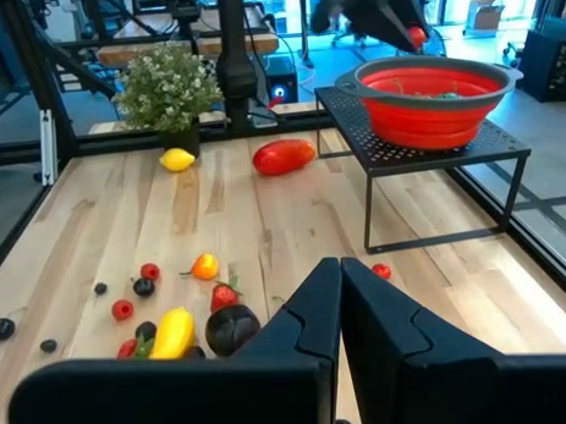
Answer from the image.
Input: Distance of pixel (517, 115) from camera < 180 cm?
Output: no
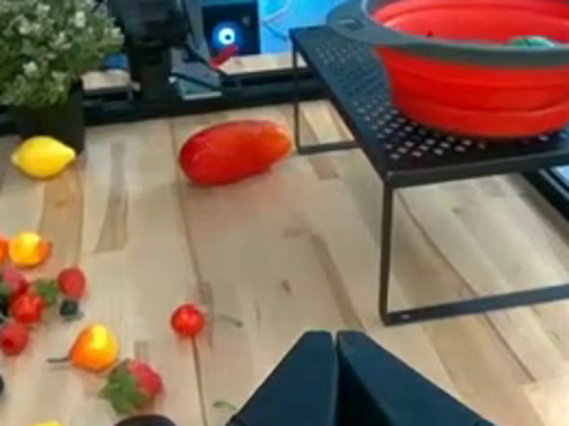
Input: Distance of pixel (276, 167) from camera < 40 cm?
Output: no
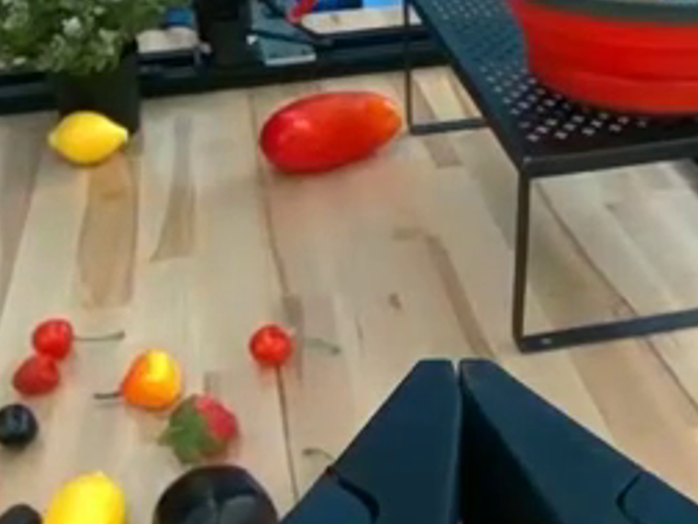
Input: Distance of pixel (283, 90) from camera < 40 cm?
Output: no
